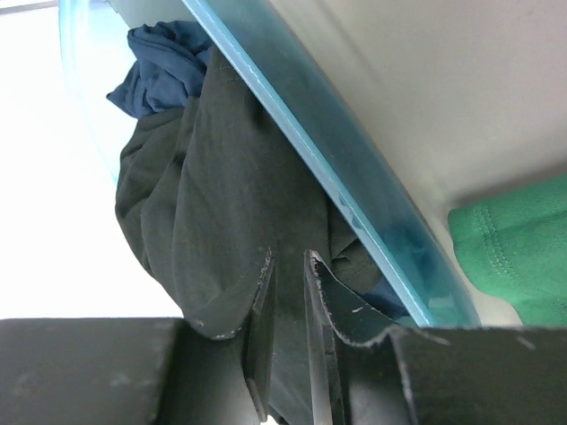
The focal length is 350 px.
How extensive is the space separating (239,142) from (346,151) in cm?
5.3

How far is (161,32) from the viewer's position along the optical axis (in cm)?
23.4

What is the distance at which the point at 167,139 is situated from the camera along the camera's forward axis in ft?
0.786

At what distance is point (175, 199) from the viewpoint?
0.216 meters

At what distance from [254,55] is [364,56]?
0.069m

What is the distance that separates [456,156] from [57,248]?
0.317 m

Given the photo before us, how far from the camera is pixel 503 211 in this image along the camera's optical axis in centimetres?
15.8

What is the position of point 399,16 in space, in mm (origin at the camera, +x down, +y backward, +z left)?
(-92, -163, -55)

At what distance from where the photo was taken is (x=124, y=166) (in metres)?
0.276

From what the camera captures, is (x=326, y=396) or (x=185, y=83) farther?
(x=185, y=83)

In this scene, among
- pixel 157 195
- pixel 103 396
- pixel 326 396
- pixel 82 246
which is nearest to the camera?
pixel 103 396

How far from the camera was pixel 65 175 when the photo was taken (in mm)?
327

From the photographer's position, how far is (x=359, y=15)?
17.5 cm

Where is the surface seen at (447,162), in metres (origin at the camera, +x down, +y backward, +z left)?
(-0.026, -0.183, -0.086)

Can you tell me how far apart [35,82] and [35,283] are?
7.75 inches

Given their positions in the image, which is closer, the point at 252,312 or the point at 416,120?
the point at 252,312

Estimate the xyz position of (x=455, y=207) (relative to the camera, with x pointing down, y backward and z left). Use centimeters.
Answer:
(-0.3, -19.3, -9.6)

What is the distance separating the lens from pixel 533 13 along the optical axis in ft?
0.426

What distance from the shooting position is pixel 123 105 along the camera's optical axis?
0.928 ft

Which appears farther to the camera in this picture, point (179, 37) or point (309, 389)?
point (179, 37)

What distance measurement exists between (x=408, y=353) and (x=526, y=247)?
0.151 metres

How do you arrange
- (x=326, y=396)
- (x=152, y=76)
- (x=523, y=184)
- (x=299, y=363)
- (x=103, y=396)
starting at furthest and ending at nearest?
(x=152, y=76)
(x=299, y=363)
(x=523, y=184)
(x=326, y=396)
(x=103, y=396)

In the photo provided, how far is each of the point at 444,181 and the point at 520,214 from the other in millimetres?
45
